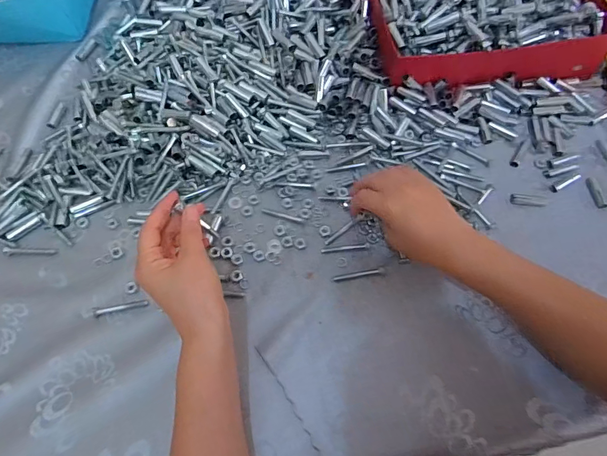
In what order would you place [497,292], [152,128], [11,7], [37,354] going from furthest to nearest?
[11,7] > [152,128] > [37,354] > [497,292]

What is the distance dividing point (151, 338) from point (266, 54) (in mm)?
391

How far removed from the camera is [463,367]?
42.6cm

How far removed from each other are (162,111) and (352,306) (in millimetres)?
332

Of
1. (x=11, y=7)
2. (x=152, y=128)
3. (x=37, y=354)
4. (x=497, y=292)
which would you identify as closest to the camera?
(x=497, y=292)

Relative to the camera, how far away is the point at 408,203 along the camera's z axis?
0.401 m

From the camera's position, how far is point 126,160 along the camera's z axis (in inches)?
19.53

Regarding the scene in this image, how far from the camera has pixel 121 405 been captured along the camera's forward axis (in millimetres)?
405

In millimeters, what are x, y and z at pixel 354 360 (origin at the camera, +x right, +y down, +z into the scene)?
(53, 137, 429)

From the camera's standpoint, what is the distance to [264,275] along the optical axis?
465mm

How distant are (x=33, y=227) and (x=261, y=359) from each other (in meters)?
0.316

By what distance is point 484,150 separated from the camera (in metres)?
0.534

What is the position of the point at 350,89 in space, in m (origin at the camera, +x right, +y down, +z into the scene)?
(0.063, -0.185, 0.555)

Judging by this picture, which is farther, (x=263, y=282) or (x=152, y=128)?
(x=152, y=128)

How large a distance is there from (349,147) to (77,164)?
1.127ft

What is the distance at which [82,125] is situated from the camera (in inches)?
21.37

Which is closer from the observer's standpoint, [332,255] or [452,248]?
[452,248]

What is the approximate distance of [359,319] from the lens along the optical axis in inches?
17.49

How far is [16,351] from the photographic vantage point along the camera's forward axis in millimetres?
431

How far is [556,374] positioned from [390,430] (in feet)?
0.586

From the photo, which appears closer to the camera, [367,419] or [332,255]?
[367,419]

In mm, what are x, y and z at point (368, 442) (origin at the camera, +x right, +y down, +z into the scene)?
(62, 206, 397)

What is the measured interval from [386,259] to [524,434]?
0.699 ft
